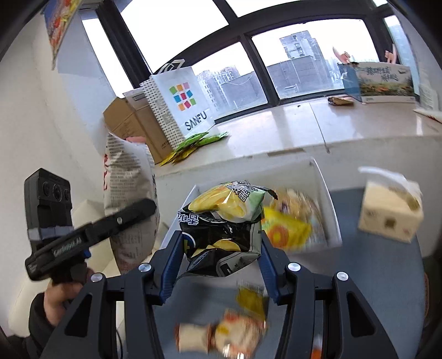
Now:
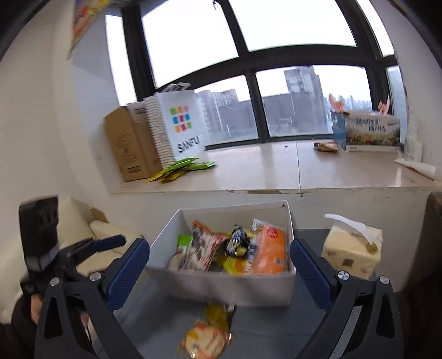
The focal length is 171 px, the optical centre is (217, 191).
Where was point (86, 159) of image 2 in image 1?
[94, 158]
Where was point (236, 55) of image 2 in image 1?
[226, 23]
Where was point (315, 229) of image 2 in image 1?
[345, 189]
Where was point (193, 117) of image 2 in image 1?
[195, 93]
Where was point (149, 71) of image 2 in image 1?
[141, 59]
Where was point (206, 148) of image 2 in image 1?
[215, 122]
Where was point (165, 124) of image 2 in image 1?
[167, 104]
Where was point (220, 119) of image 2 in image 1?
[223, 93]
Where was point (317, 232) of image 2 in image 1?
[348, 193]
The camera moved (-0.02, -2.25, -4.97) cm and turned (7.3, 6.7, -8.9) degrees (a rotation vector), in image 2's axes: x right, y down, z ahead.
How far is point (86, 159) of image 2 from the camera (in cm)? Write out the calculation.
Same point in image 1: (94, 158)
Lens distortion: too large to triangulate
Depth ≈ 75.0 cm
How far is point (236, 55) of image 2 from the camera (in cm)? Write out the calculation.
Same point in image 1: (226, 23)
Lens distortion: too large to triangulate
Depth ≈ 72.0 cm
